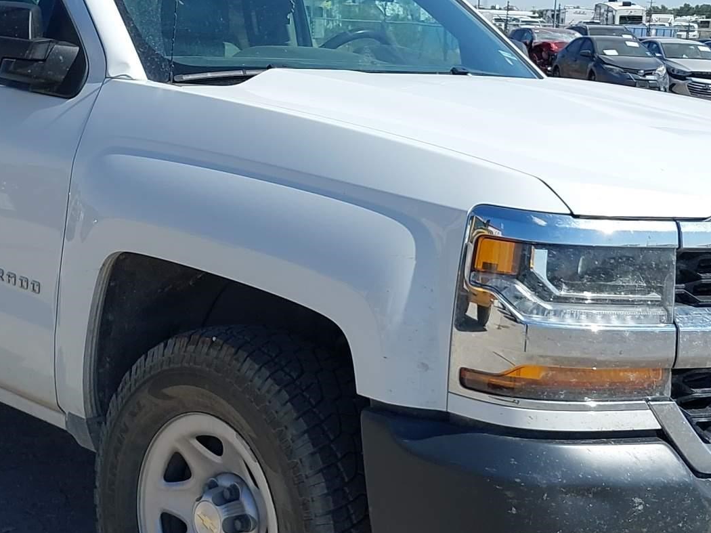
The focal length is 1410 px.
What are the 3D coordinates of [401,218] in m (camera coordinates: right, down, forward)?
(0.10, -0.10, 3.00)

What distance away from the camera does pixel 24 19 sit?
372 centimetres

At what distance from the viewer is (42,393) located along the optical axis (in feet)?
12.8

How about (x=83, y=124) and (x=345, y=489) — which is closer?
(x=345, y=489)

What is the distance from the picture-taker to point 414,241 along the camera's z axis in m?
2.97

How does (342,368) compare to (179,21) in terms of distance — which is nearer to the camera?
(342,368)

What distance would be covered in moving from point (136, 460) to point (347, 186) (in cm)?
99

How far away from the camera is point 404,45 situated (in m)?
4.57

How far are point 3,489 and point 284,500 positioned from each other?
6.74 feet

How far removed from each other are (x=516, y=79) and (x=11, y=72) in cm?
164

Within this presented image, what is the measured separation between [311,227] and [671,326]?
793mm

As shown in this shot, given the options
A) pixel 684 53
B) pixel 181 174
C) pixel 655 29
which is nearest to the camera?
pixel 181 174

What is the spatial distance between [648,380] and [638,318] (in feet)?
0.45

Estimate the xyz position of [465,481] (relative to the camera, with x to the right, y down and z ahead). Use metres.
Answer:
(0.22, 0.43, 2.88)

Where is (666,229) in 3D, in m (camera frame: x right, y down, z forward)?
(0.64, -0.08, 2.97)

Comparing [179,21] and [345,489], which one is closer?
[345,489]

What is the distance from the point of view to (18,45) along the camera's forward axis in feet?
12.2

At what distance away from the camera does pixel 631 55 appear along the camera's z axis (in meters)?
34.0

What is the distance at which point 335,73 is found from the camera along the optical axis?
4.04 m

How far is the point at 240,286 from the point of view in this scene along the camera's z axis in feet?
11.8

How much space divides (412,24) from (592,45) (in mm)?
28852

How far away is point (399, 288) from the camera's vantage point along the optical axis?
117 inches

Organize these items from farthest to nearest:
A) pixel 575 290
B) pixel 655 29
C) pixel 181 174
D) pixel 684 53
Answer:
pixel 655 29
pixel 684 53
pixel 181 174
pixel 575 290
